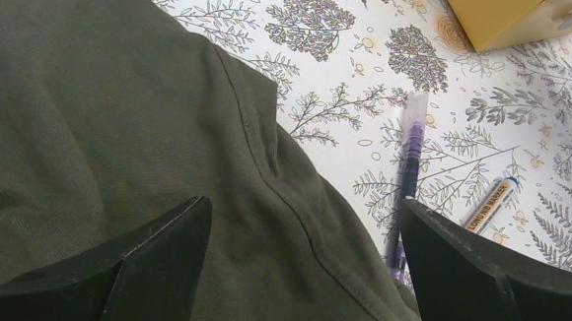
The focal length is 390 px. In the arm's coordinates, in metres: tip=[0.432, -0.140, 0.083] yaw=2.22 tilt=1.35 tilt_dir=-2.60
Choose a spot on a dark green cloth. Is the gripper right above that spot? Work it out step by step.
Dark green cloth: at (130, 117)
Where the gripper would land: (286, 219)
Error right in the image ≈ -0.069 m
Error up in the image ≈ 0.038 m
Image right, in the arm's axes = (cos(yaw), sin(yaw)) = (cos(2.22), sin(2.22)) = (-0.605, 0.797)
Image up, in the arm's axes = (-sin(yaw), cos(yaw)) = (-0.797, -0.605)
Move = error right × image right + error up × image up = -0.069 × (-0.605, 0.797) + 0.038 × (-0.797, -0.605) = (0.011, -0.078) m
Goal = tip + move = (0.432, -0.140) + (0.011, -0.078) = (0.443, -0.218) m
Distance to move = √(0.011² + (-0.078)²) = 0.079 m
Lined up (within 0.02 m)? 0.079 ≥ 0.02, so no
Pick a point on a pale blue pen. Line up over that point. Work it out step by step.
Pale blue pen: at (415, 114)
Where the gripper would land: (286, 219)
Error right in the image ≈ 0.105 m
Error up in the image ≈ 0.097 m
Image right, in the arm's axes = (cos(yaw), sin(yaw)) = (cos(2.22), sin(2.22)) = (-0.605, 0.797)
Image up, in the arm's axes = (-sin(yaw), cos(yaw)) = (-0.797, -0.605)
Move = error right × image right + error up × image up = 0.105 × (-0.605, 0.797) + 0.097 × (-0.797, -0.605) = (-0.141, 0.025) m
Goal = tip + move = (0.432, -0.140) + (-0.141, 0.025) = (0.291, -0.115) m
Distance to move = √((-0.141)² + 0.025²) = 0.143 m
Lined up already (within 0.02 m)? 0.143 ≥ 0.02, so no
